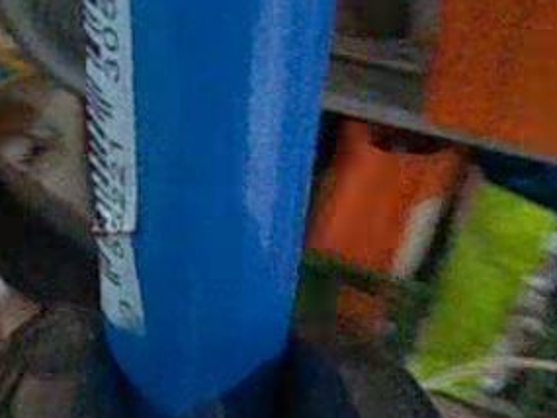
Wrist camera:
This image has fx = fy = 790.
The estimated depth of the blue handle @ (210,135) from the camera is 2.7 inches.
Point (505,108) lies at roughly 34.3 inches from the camera.
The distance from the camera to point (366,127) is 38.7 inches.
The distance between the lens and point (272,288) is 3.1 inches.
